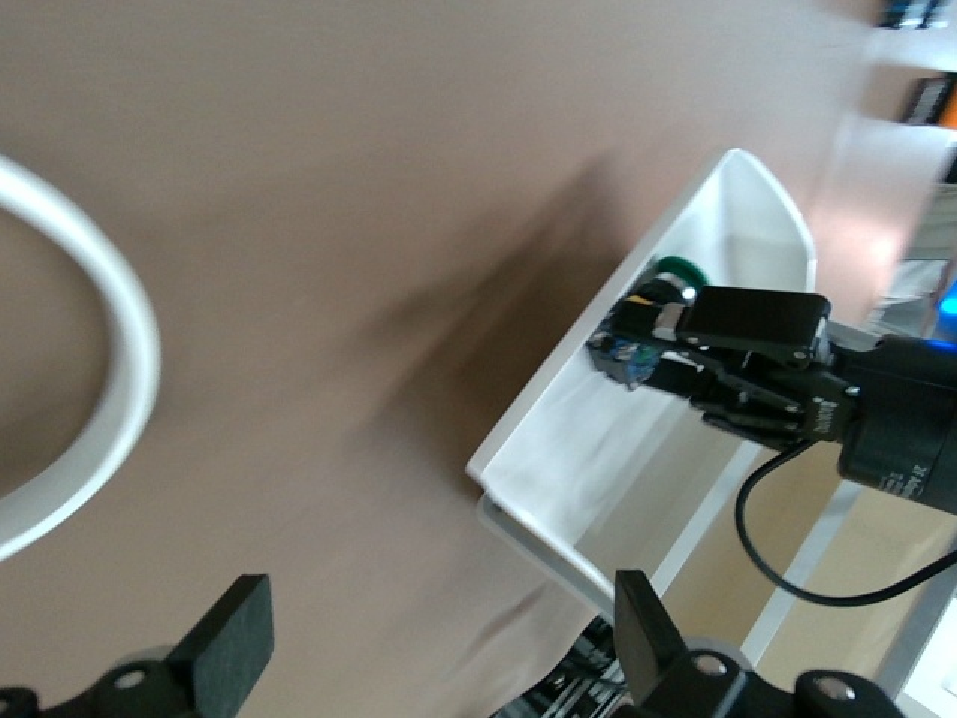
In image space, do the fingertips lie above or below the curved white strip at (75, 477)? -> Below.
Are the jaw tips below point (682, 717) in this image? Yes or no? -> No.
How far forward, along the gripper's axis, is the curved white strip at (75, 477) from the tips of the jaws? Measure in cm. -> 7.0 centimetres.
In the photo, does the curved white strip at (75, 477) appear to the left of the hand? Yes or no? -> Yes.
